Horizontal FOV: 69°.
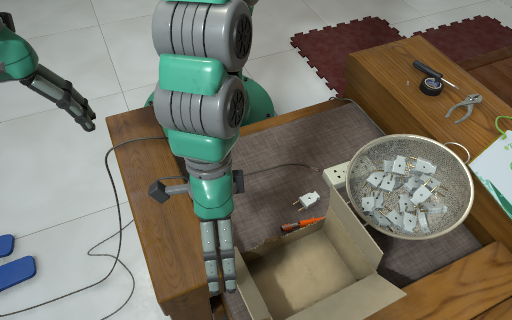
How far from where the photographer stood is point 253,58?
72.23 inches

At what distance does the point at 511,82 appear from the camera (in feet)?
3.752

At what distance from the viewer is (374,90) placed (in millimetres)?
930

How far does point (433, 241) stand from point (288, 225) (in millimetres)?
303

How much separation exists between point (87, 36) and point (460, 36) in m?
1.971

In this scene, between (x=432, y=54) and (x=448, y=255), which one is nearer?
(x=448, y=255)

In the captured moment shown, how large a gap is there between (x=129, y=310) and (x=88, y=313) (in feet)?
0.375

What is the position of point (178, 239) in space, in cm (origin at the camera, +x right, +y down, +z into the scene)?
(-13.0, 13.3, 62.3)

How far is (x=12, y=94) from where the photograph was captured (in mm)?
1617

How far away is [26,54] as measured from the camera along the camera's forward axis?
0.435 m

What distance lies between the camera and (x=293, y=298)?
68.3cm

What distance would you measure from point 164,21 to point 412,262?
643mm

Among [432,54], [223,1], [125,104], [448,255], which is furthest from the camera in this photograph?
[125,104]

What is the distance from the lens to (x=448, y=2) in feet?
7.375

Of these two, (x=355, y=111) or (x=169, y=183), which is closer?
(x=169, y=183)

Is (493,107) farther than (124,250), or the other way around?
(124,250)

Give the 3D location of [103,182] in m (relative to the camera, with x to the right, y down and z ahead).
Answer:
(-0.552, 0.081, 1.342)

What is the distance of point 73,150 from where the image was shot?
4.695 feet

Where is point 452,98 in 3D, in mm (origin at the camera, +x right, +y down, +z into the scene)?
(462, -144, 871)

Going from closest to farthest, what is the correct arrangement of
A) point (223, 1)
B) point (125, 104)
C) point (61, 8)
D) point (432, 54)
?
point (223, 1) < point (432, 54) < point (125, 104) < point (61, 8)

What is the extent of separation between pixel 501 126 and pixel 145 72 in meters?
1.445

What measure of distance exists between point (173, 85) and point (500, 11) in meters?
2.508

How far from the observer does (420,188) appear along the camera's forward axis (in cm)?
76.9
